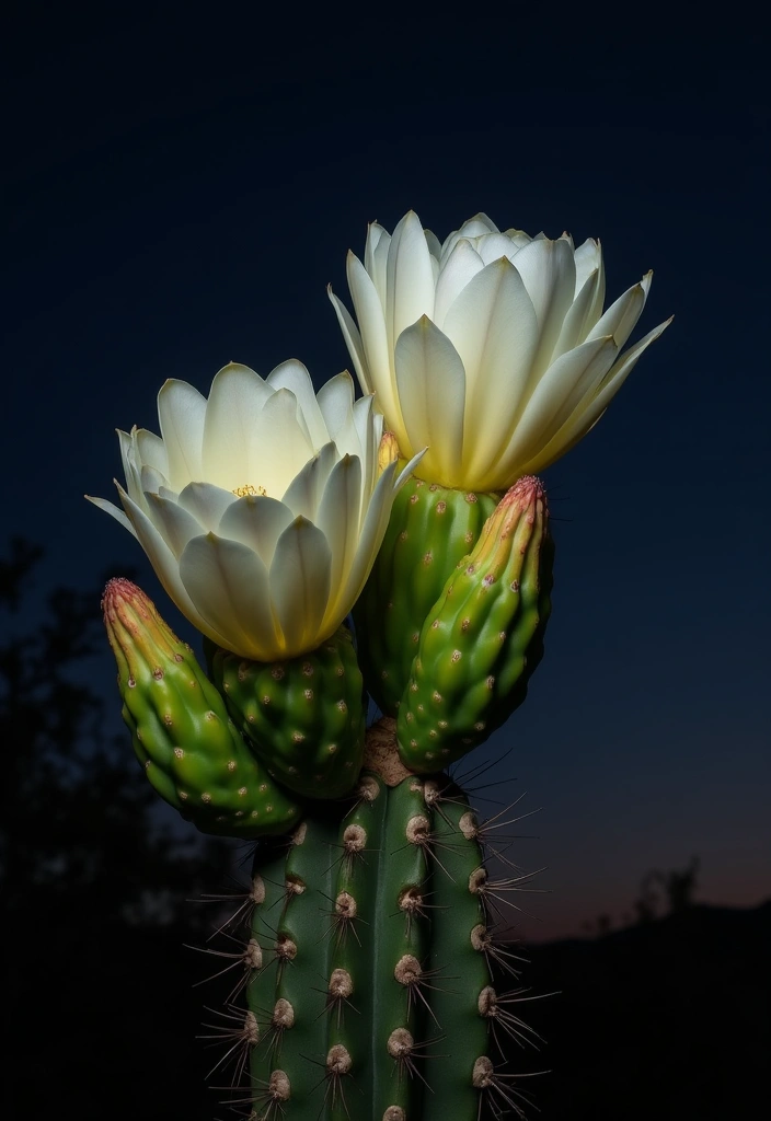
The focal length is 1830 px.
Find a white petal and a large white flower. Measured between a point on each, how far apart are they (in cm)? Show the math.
White petal: pixel (492, 358), depth ~ 64.0 cm
Large white flower: pixel (487, 345), depth ~ 63.9 cm
Offset across the image ~ 0.4 cm
Depth offset = 64.0 - 63.9 = 0.1 cm
Straight-line distance = sqrt(offset across the image**2 + depth offset**2) = sqrt(0.4**2 + 0.1**2) = 0.4 cm
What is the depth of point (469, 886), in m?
0.658
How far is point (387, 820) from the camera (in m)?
0.662
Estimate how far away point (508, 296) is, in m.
0.631
